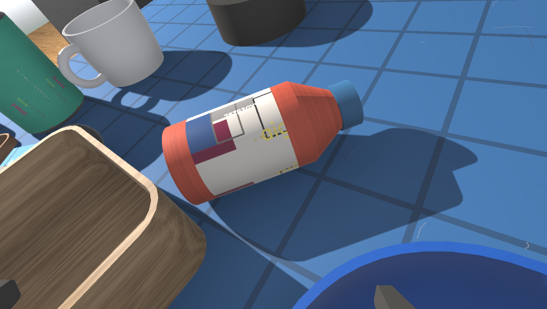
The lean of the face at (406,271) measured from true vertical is 11 degrees.
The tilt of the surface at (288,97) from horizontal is 12 degrees.
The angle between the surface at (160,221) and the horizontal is 90 degrees.
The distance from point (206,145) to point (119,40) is 8.9 inches.
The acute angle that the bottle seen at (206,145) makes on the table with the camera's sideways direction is 14 degrees.
